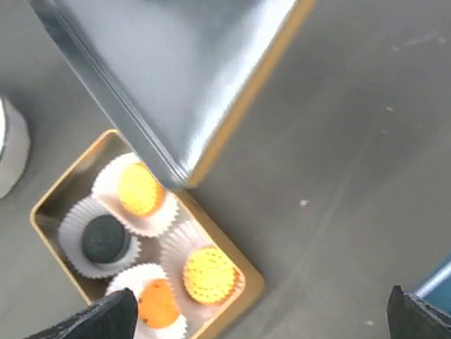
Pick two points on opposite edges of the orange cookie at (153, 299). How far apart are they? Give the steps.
True size ≈ 4.0 cm
Endpoints: (148, 284), (164, 327)
Size in pixels = √((164 - 148)² + (327 - 284)²) = 46 px
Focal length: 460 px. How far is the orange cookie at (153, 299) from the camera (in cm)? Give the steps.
Distance = focal length · true size / size in pixels = 460 · 4.0 / 46 = 40.0 cm
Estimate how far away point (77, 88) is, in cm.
47.8
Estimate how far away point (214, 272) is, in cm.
38.8
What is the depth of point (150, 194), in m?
0.409
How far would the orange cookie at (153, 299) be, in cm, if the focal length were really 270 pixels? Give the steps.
Distance = focal length · true size / size in pixels = 270 · 4.0 / 46 = 23.5 cm
